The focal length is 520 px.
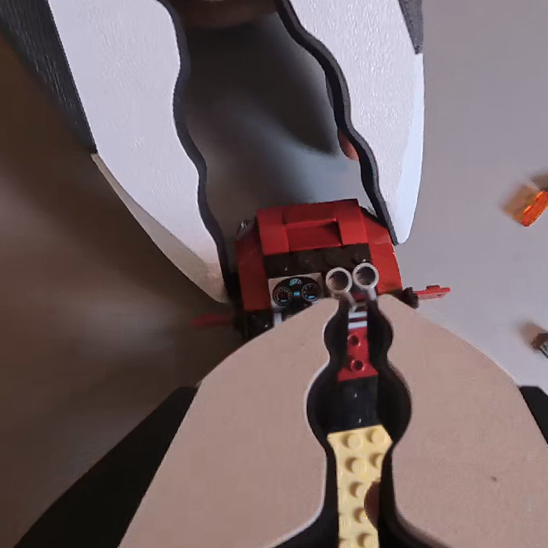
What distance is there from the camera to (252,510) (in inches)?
2.78

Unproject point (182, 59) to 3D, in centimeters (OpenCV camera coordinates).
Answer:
(-2.0, -5.2, 14.4)

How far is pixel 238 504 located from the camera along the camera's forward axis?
0.072m

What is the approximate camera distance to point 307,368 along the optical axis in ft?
0.325

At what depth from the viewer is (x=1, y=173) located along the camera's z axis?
0.210m

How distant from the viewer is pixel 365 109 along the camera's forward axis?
0.485ft

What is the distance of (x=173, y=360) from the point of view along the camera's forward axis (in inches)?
7.50

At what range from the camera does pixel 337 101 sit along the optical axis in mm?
155

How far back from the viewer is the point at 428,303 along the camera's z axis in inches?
7.57

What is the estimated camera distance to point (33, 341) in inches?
7.65
